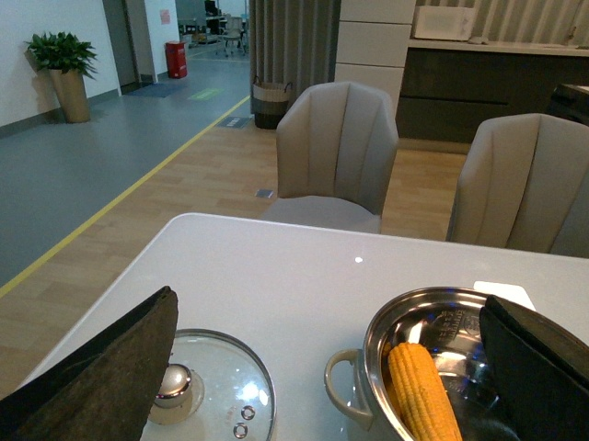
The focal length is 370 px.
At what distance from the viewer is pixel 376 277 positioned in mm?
683

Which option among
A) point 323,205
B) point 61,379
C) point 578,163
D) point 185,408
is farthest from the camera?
point 323,205

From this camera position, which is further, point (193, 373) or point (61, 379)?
point (193, 373)

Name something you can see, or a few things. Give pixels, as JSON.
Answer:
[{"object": "pot", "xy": [349, 404]}]

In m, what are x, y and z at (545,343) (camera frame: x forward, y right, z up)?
(0.078, 0.054, -0.025)

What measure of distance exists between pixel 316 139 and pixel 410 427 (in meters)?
1.298

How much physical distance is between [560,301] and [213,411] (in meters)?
0.609

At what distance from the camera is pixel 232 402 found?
444mm

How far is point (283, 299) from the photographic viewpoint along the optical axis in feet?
2.060

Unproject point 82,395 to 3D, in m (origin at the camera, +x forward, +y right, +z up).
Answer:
(0.062, -0.036, -0.029)

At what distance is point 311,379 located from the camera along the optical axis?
491mm

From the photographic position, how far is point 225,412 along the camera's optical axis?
1.422 ft

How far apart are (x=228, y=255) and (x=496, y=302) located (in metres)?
0.662

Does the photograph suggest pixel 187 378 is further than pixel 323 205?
No

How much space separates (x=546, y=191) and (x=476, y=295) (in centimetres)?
90.6

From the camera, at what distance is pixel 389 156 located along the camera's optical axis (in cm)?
135.2

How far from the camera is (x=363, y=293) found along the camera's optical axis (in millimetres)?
648

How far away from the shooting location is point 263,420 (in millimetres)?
435
